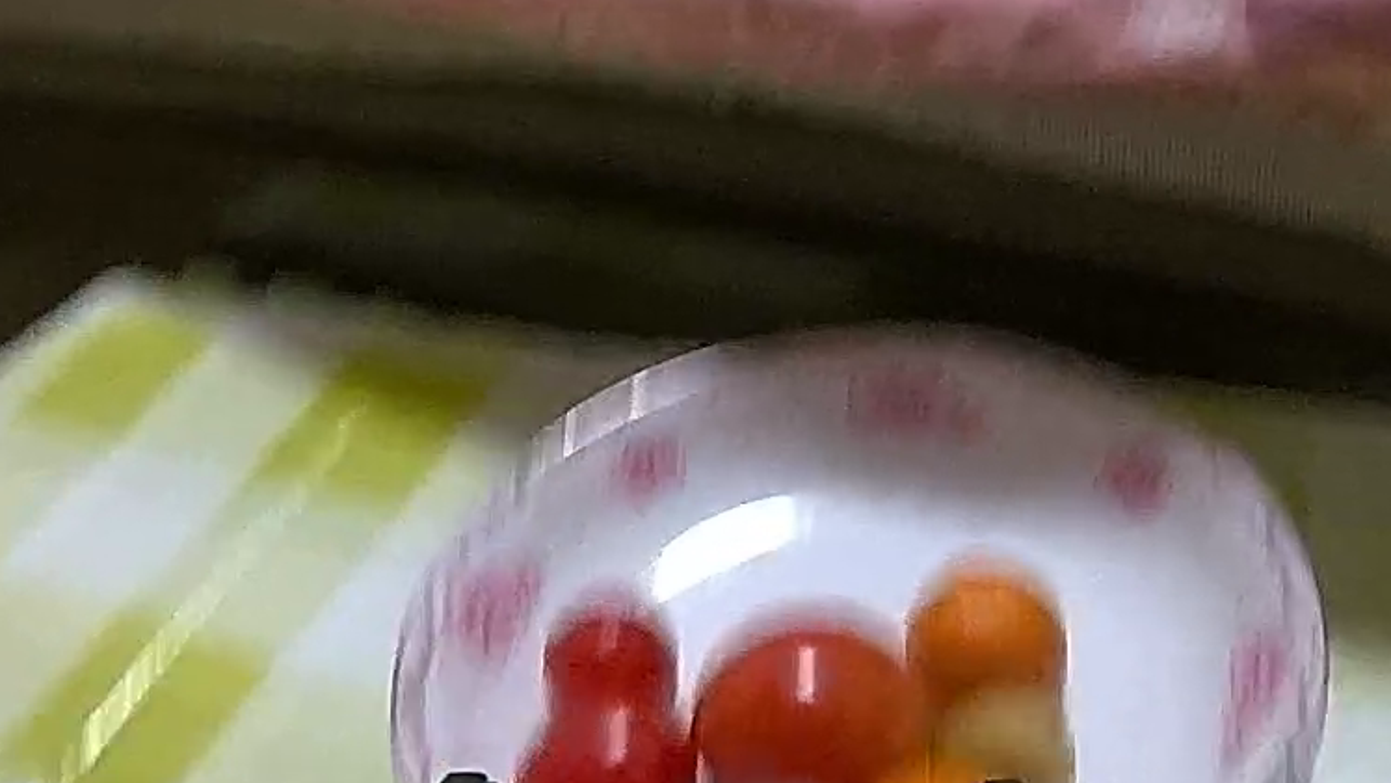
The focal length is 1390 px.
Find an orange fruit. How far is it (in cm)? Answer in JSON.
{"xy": [980, 627], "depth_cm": 25.4}
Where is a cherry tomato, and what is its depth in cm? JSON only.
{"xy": [806, 711], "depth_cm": 23.4}
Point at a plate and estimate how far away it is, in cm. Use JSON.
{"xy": [742, 484], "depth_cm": 31.8}
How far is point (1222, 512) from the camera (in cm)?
27.0
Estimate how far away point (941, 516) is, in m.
0.31
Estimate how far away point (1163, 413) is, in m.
0.29
